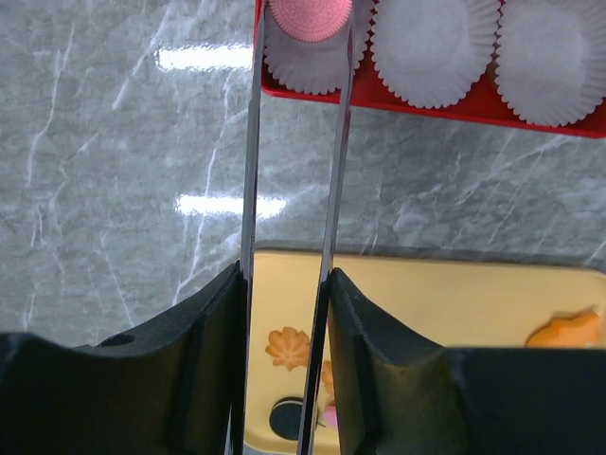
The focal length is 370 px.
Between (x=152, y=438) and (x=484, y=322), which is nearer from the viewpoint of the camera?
(x=152, y=438)

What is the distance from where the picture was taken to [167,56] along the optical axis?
250mm

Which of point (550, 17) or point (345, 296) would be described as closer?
point (345, 296)

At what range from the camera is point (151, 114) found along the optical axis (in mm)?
266

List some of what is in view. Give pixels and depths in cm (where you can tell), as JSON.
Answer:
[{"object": "paper cup", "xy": [298, 66], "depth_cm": 22.8}, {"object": "pink cookie", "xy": [311, 15]}, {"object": "red box", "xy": [464, 108], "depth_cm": 22.5}]

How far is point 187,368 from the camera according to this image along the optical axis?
0.073m

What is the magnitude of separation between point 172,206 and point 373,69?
7.00 inches

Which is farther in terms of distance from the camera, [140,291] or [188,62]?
[140,291]

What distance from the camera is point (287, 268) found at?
0.299m

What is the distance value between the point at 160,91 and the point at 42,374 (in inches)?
10.20

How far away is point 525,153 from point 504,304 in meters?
0.120

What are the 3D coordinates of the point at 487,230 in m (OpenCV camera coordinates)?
(0.138, 0.001, 0.275)

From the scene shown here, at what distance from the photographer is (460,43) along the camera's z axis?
220 mm

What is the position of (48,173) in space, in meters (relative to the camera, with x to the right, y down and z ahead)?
(-0.200, -0.044, 0.290)

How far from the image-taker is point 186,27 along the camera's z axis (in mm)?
242

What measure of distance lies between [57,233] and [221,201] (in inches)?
5.85

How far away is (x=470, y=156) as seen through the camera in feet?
0.842

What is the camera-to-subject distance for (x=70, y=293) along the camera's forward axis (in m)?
0.332
